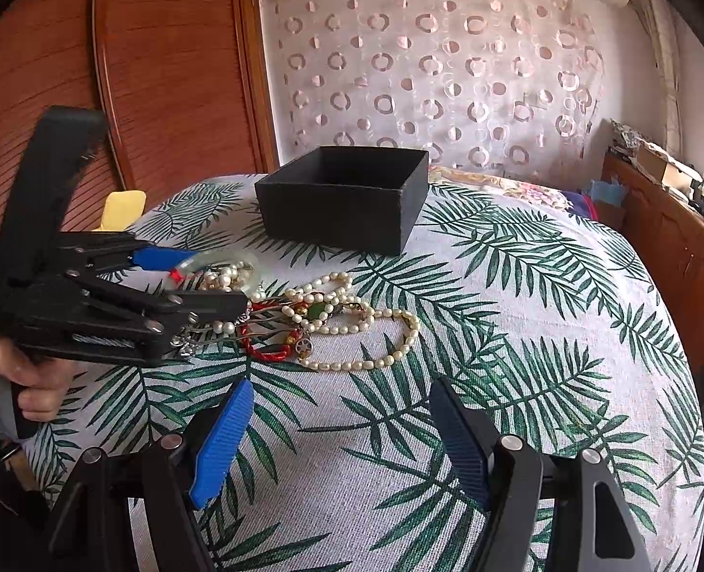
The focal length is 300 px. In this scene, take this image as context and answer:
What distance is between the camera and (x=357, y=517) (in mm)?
94

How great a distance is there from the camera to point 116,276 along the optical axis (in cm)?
25.2

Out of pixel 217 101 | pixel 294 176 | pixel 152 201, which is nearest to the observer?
pixel 294 176

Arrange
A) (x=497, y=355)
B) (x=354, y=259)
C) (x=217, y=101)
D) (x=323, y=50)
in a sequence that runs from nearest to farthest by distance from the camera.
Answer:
(x=497, y=355)
(x=354, y=259)
(x=217, y=101)
(x=323, y=50)

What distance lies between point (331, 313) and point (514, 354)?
0.376ft

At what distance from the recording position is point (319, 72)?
175.7cm

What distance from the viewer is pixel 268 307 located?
18.7cm

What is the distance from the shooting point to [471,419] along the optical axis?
0.080 meters

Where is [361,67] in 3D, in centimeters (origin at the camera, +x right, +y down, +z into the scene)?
(7.8, -152.0, 165.8)

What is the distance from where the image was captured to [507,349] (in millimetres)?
155

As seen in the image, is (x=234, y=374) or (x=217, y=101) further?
(x=217, y=101)

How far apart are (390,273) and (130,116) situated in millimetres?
998

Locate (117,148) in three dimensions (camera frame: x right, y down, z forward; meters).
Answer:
(-0.712, -0.443, 0.631)

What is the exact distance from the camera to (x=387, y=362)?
155mm

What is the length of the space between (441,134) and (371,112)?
50.5cm

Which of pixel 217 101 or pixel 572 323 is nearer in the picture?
pixel 572 323

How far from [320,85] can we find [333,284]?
219.7cm

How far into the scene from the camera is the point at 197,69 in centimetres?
81.1

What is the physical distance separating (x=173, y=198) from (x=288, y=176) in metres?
0.278

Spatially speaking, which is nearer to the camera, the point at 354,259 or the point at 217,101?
the point at 354,259

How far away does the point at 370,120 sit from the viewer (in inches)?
74.64

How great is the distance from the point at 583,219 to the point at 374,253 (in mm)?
290

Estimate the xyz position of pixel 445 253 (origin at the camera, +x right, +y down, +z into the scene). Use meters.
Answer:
(0.076, -0.027, 0.234)
